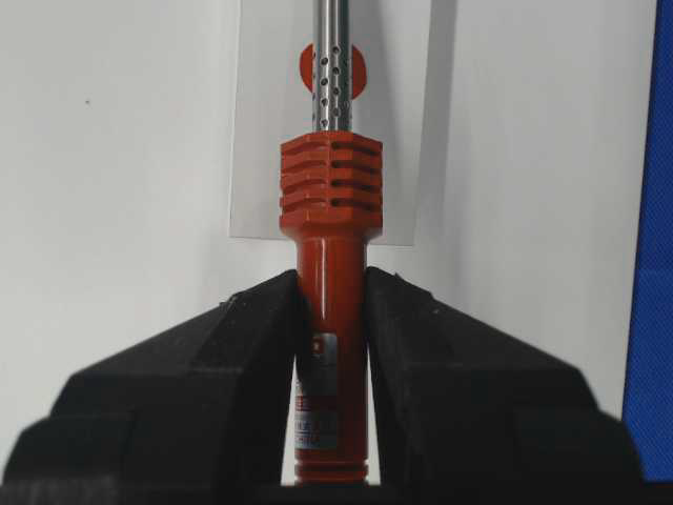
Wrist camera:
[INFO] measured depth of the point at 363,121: 20.4 centimetres.
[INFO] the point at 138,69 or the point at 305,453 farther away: The point at 138,69.
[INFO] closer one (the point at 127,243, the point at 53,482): The point at 53,482.
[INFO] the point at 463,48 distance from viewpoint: 22.3 centimetres.
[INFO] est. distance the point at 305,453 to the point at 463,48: 14.3 centimetres.
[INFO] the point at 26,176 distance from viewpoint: 20.2 centimetres.
